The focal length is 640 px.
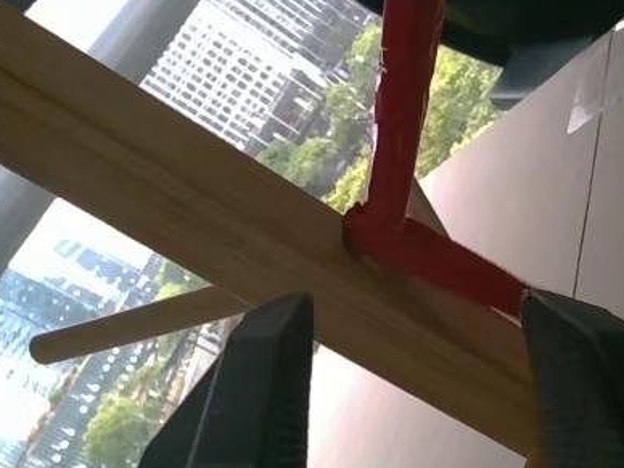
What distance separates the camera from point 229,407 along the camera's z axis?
0.069 m

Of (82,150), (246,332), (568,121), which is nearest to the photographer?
(246,332)

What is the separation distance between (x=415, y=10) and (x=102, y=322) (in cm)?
12.6

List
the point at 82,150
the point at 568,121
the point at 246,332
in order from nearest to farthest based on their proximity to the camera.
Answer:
the point at 246,332 → the point at 82,150 → the point at 568,121

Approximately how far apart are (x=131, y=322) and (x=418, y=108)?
0.345 ft

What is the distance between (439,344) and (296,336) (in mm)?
66

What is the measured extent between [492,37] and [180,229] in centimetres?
82.5

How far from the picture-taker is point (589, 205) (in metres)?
0.400

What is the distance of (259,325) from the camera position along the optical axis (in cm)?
8.8

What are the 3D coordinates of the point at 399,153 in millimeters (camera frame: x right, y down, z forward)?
(18, -17, 132)

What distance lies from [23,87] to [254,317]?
71 mm

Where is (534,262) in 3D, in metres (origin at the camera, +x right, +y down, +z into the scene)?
(0.151, 0.020, 0.422)

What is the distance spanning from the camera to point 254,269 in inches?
5.74

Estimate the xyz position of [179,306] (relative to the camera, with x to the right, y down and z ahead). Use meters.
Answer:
(-0.036, 0.020, 0.174)

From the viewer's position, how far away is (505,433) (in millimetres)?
169

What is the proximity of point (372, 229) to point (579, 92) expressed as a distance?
0.440 metres

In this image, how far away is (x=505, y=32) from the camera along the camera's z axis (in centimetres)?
85.7

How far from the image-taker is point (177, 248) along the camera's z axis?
0.478 ft

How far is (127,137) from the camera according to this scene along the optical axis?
13.2 cm

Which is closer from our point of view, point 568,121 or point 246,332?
point 246,332

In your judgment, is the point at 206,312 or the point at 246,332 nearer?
the point at 246,332

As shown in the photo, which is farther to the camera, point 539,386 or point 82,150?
point 82,150

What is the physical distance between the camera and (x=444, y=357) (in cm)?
15.0
